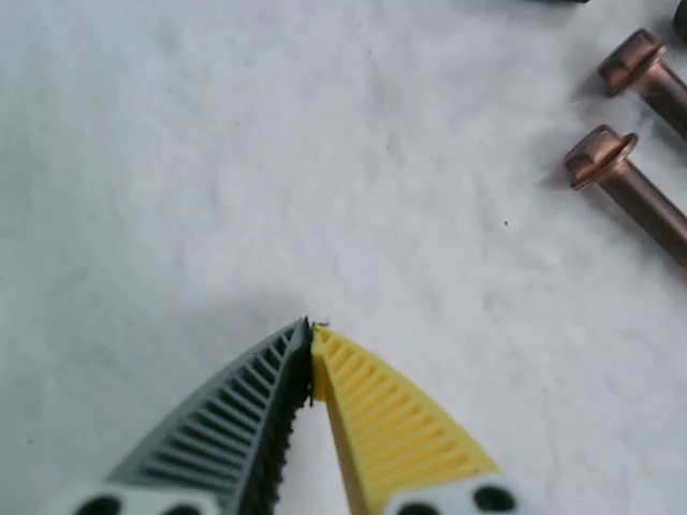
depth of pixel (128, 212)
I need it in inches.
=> ~5 inches
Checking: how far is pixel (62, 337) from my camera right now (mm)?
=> ~131 millimeters
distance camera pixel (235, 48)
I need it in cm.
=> ~14 centimeters
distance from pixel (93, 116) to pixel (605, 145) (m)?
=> ~0.14 meters
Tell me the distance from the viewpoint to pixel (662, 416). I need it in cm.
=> ~13 centimeters
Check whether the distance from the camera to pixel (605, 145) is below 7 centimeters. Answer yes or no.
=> No
